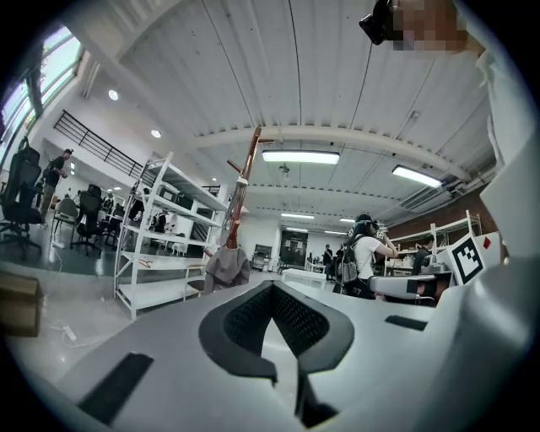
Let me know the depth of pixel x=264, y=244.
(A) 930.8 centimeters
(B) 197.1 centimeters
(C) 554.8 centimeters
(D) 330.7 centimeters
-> (C) 554.8 centimeters
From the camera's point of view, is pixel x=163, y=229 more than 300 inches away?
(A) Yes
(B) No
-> (B) No
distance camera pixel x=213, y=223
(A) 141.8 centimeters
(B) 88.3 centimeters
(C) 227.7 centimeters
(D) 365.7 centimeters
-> (C) 227.7 centimeters
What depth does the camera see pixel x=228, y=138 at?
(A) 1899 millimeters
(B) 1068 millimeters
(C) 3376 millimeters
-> (A) 1899 millimeters
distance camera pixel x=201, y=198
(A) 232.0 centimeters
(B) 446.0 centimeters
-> (A) 232.0 centimeters
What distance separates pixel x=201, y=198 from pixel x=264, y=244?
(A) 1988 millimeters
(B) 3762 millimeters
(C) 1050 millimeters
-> (B) 3762 millimeters
